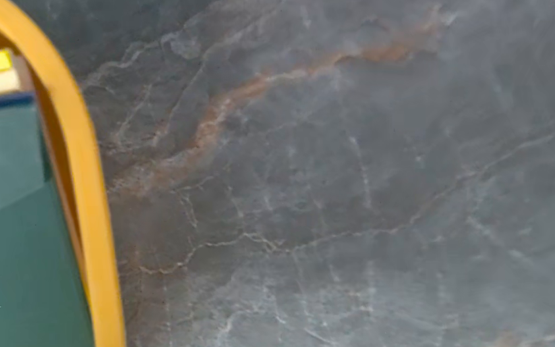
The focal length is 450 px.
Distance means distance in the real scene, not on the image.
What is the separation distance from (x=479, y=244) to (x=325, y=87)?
0.067 m

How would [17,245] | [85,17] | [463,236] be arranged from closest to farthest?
1. [17,245]
2. [85,17]
3. [463,236]

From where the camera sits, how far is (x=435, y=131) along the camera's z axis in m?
0.169

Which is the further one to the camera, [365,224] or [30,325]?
[365,224]

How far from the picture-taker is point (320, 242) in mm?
162

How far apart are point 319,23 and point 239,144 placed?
0.045 m

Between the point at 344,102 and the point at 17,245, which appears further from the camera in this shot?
the point at 344,102

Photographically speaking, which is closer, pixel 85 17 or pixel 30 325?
pixel 30 325

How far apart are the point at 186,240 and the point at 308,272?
41 mm

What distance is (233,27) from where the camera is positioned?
15.9 centimetres

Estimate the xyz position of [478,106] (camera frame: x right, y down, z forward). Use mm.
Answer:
(59, -19, 171)

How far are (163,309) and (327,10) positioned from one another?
109 millimetres

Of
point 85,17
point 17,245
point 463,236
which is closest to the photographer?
point 17,245

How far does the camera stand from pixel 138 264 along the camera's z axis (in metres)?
0.150

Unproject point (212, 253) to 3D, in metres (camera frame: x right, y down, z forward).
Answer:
(-0.023, 0.026, 0.155)

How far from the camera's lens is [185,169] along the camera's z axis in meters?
0.154

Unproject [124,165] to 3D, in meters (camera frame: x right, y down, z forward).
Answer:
(-0.053, -0.003, 0.151)

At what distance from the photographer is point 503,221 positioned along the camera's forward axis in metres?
0.172

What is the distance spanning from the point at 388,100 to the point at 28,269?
0.123 m

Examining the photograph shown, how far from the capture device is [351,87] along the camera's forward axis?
0.165m

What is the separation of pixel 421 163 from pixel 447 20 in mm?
43

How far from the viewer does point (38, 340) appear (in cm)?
10.2

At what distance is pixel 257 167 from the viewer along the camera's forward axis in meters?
0.159
